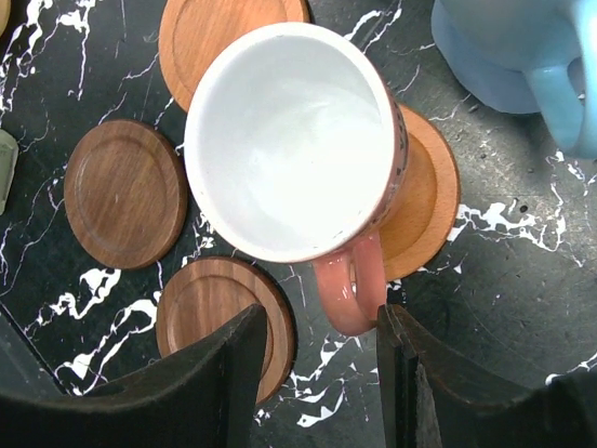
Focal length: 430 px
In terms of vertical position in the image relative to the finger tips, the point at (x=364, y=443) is further down.
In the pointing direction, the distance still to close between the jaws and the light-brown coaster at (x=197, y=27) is 16.2 centimetres.
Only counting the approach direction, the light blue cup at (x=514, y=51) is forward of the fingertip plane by 6.0 centimetres.
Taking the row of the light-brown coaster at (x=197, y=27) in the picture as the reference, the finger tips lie below it.
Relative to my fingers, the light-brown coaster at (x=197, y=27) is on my left.
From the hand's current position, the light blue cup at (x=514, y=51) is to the right.
